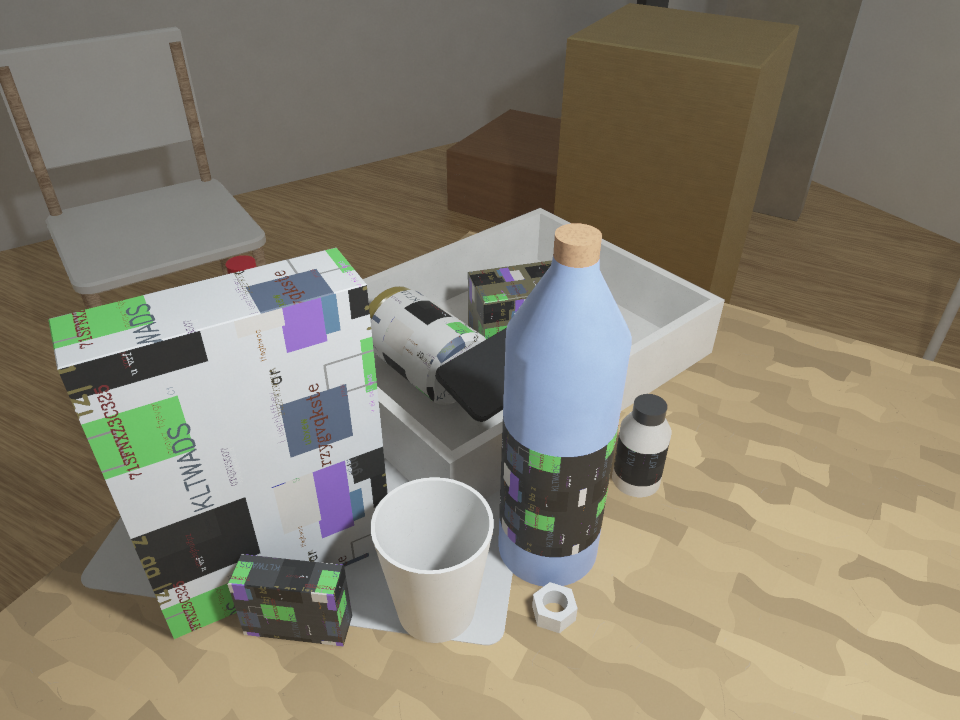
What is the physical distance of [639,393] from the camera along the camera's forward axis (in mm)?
820

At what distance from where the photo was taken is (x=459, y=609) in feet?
1.852

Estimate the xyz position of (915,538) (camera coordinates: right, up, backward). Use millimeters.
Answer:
(395, -162, -679)

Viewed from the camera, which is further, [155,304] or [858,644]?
[858,644]

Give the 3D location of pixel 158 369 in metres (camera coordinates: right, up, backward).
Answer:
(-0.196, -0.006, -0.456)

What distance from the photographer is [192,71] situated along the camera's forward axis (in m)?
2.691

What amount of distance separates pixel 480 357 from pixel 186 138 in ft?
5.053

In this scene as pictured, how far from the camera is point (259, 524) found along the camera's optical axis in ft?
1.868

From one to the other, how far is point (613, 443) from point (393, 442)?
0.242 meters

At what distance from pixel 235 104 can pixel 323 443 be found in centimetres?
262.9

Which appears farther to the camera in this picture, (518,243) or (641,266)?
(518,243)

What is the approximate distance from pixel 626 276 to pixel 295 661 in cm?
59.2

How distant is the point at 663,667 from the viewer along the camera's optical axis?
0.578m

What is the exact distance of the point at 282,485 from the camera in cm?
55.9

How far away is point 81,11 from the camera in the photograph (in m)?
2.414

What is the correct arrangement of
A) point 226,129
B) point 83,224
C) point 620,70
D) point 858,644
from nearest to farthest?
1. point 858,644
2. point 620,70
3. point 83,224
4. point 226,129

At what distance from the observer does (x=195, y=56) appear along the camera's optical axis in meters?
2.671
